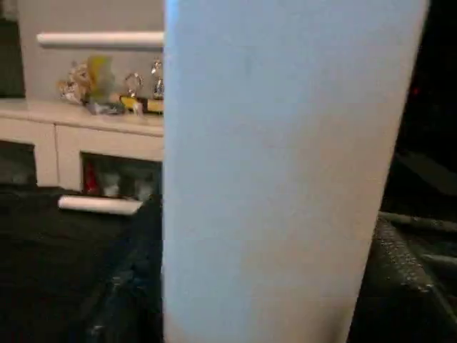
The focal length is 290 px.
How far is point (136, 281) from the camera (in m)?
0.060
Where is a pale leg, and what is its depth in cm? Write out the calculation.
Location: (285, 172)
Edge pixels: (163, 170), (388, 172)
Size in pixels = √((388 - 163)² + (172 - 170)²) = 225 px
True size ≈ 4.5 cm
Depth = focal length × true size / size in pixels = 290 × 4.5 / 225 = 5.8 cm
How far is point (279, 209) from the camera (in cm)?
5.8
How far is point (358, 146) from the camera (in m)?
0.055
